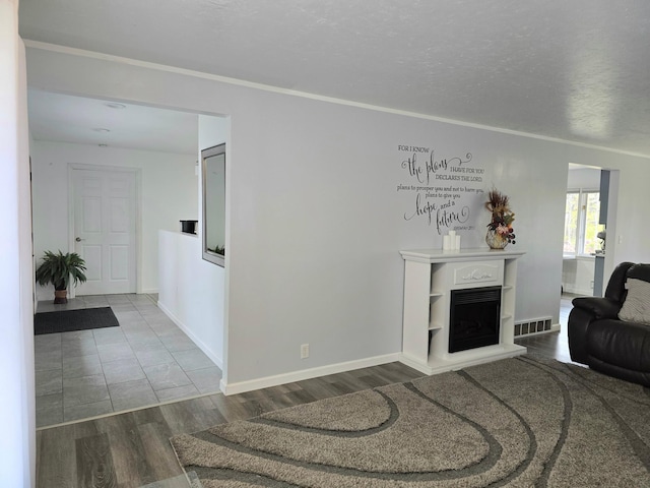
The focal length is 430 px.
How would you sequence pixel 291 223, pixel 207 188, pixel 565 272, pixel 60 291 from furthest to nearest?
pixel 565 272, pixel 60 291, pixel 207 188, pixel 291 223

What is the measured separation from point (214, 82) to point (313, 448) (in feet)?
7.96

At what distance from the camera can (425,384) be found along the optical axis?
11.1ft

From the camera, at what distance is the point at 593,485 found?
212 centimetres

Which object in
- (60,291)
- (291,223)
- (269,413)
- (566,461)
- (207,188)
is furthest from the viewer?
(60,291)

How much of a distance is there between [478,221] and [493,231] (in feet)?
0.72

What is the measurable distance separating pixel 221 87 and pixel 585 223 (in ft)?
23.8

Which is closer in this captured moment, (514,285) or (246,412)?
(246,412)

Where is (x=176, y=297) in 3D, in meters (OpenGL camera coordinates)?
(-1.77, -0.64, -5.18)

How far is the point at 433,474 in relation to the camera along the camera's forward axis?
7.22 ft

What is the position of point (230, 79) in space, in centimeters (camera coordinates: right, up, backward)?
(-66, 115, -304)

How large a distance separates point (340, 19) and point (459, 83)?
1.30 meters

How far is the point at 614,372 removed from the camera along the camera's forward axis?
3506mm

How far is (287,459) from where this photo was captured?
2311 mm

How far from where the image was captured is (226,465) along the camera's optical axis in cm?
225

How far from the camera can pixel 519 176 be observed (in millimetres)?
4797

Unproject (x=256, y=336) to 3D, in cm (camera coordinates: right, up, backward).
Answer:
(-52, -70, -329)

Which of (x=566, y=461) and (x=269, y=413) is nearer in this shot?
(x=566, y=461)

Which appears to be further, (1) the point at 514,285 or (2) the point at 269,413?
(1) the point at 514,285

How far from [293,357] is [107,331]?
2.51 metres

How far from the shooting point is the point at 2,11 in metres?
1.47

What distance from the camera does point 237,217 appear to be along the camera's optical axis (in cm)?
315

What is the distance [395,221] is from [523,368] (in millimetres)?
1695
